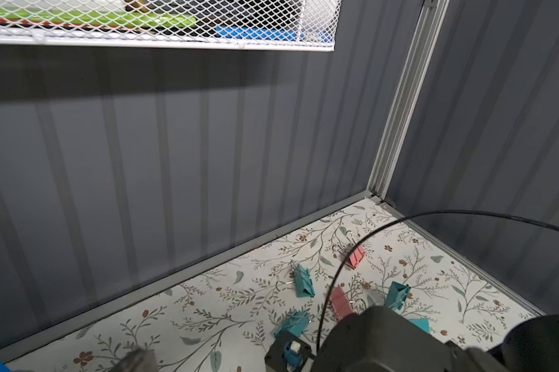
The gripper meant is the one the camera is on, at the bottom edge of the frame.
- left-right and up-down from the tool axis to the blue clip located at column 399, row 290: 15 centimeters right, 26 centimeters down.
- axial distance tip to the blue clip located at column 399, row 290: 30 centimeters.
